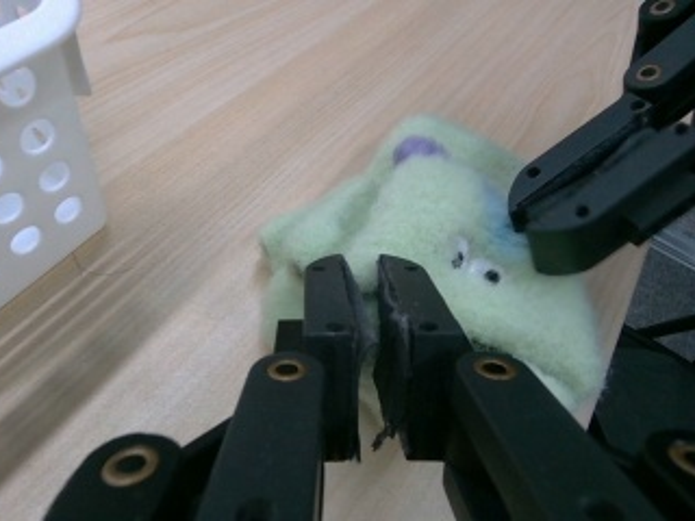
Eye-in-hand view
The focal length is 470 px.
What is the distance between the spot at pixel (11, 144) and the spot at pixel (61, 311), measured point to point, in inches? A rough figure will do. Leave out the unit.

2

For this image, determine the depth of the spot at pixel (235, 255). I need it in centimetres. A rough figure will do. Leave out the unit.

17

